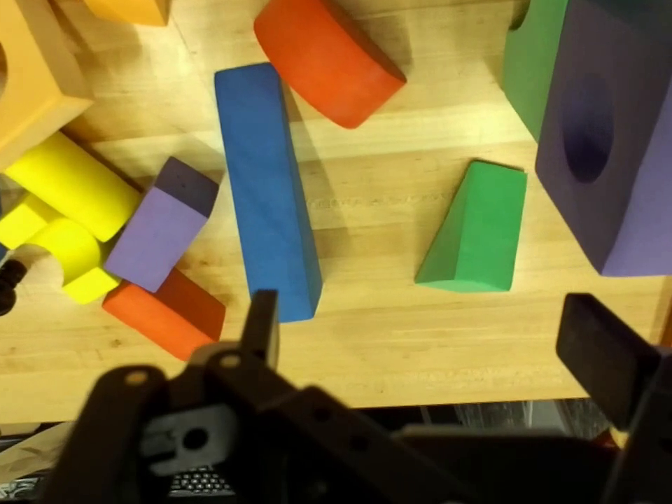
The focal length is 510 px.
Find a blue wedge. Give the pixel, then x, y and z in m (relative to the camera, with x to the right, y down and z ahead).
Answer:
[267,188], at (-0.039, -0.036, 0.291)

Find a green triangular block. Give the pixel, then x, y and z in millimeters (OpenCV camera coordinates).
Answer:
(490, 228), at (92, -14, 308)

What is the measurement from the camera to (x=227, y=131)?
0.285 metres

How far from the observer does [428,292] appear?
1.265 ft

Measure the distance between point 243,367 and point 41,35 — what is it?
0.214 metres

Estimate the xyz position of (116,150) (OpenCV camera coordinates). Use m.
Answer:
(-0.135, -0.063, 0.314)

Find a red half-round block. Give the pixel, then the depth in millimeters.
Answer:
(326, 60), 240 millimeters

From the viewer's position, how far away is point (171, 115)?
0.981 feet

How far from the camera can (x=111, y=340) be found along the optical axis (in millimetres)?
422

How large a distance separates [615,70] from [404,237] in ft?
0.668

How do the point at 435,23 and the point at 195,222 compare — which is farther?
the point at 195,222

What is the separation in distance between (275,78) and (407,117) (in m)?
0.079

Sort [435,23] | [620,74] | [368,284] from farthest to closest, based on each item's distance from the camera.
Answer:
[368,284], [435,23], [620,74]

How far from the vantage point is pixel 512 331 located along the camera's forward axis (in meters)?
0.410

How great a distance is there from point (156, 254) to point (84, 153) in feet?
0.237

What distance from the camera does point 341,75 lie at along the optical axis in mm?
244

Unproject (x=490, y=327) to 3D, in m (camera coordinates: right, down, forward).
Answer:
(0.122, 0.059, 0.407)

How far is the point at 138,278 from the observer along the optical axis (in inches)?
12.90

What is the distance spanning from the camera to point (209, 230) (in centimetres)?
35.2
